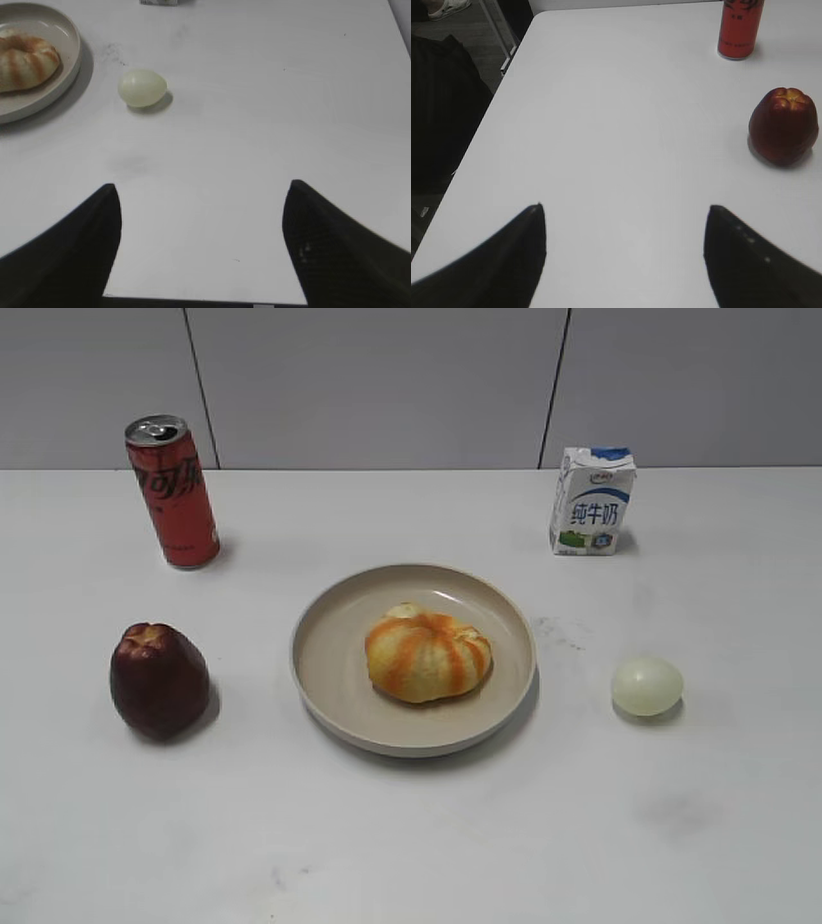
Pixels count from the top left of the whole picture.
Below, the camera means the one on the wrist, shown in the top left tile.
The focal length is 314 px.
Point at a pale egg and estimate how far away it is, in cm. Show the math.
Location: (143, 86)
Edges: (118, 88), (166, 88)
Apparent size = 166 - 118 = 48 px
True size: about 5.8 cm
Depth = focal length * true size / apparent size = 314 * 5.8 / 48 = 37.9 cm
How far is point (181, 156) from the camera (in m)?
0.38
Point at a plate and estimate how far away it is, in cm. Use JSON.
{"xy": [68, 45], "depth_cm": 46.2}
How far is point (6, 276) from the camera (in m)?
0.07
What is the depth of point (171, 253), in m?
0.32
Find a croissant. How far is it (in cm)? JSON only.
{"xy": [25, 61], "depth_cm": 39.5}
